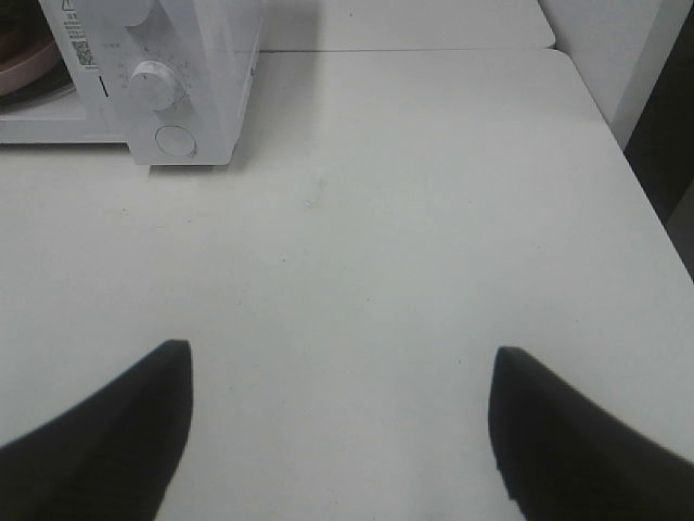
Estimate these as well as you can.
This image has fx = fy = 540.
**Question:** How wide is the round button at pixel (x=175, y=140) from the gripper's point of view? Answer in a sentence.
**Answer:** Width-wise, the round button at pixel (x=175, y=140) comes in at 34 mm.

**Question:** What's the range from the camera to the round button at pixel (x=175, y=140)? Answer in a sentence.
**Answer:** From where the picture was taken, the round button at pixel (x=175, y=140) is about 493 mm away.

